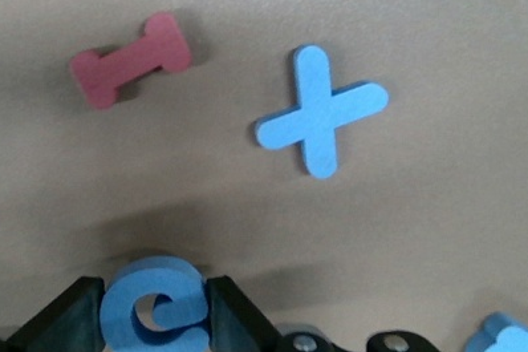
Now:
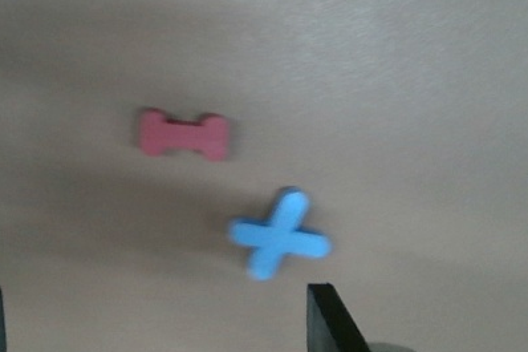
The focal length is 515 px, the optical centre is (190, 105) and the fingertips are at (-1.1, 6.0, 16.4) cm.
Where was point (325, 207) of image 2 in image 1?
[352, 48]
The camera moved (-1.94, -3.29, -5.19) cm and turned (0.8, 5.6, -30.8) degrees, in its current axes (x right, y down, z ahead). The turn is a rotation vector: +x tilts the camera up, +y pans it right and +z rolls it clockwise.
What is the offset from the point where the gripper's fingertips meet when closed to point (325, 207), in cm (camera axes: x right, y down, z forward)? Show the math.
Match in image 1: (352, 48)
Lens distortion: small
With the camera's turn undone = (352, 48) rotated by (-0.8, -5.6, 30.8) degrees = (305, 132)
Disparity in y = 132 - 207 = -75 px
Pixels from centre = 132 - 105 = 27 px
Depth = (focal length × move down - pixels from centre × move ahead) / disparity = (515 × (-3.29) - 27 × (-5.19)) / (-75) = (-1694.35 - (-140.13)) / (-75) = -1554.22 / (-75) = 20.7 cm
Right of the camera = (x - centre x) × depth / focal length = (325 - 190) × 20.7 / 515 = 5.4 cm
Down from the camera = (y - centre y) × depth / focal length = (207 - 105) × 20.7 / 515 = 4.1 cm
From the fingertips = (right, down, depth) - fingertips = (5.4, 4.1, 20.7) - (-1.1, 6.0, 16.4) = (6.5, -1.9, 4.3) cm
Would closing now pinch that exact spot? no
